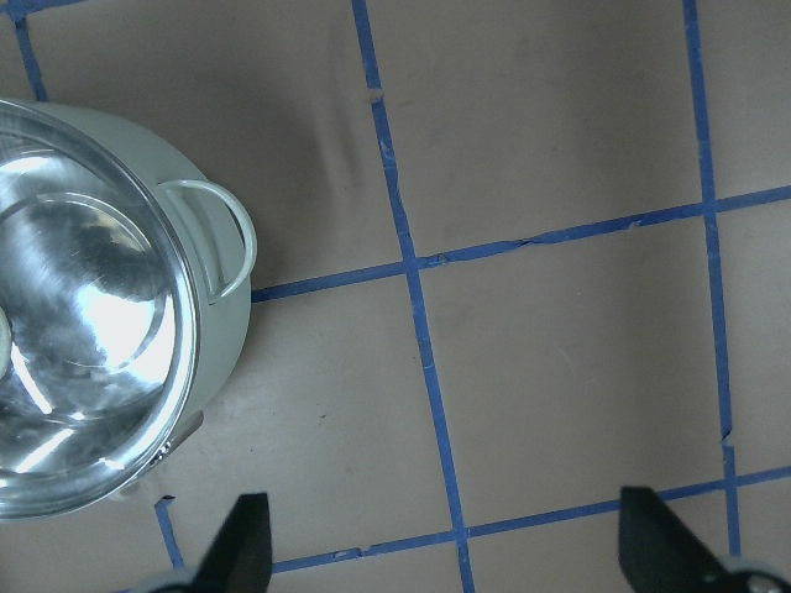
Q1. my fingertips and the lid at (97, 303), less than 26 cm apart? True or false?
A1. false

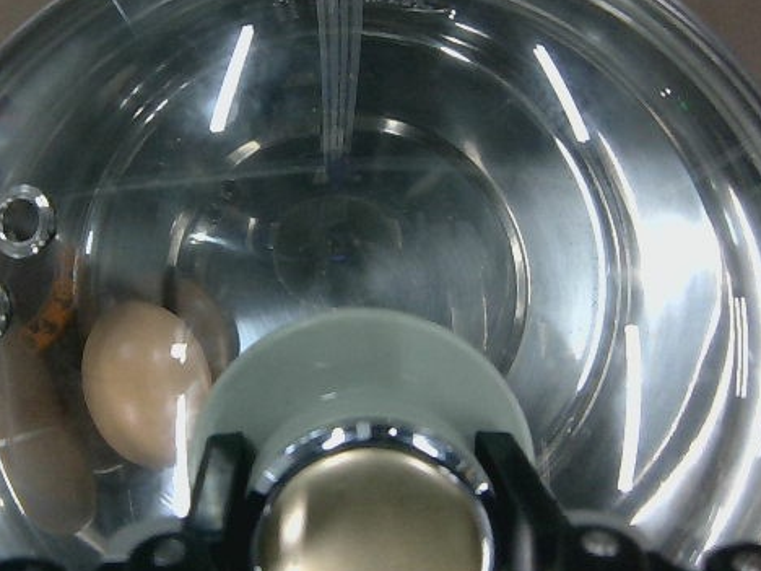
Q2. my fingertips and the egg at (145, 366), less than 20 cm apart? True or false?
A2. true

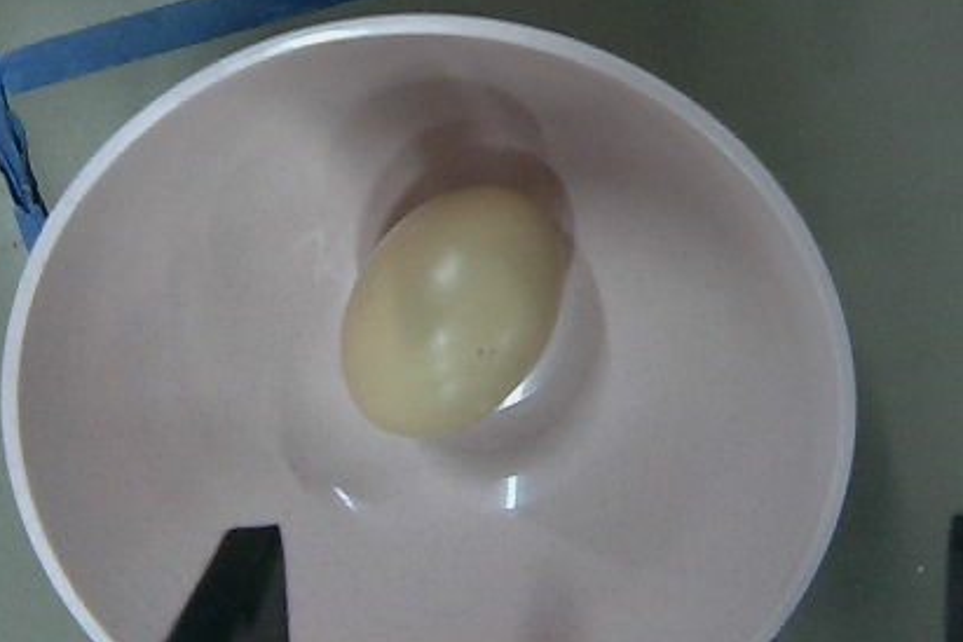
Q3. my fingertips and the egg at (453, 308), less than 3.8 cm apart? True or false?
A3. false

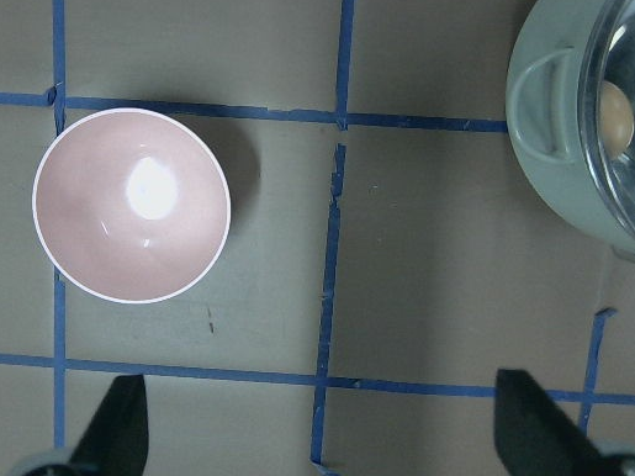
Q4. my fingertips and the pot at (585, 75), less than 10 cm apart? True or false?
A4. false

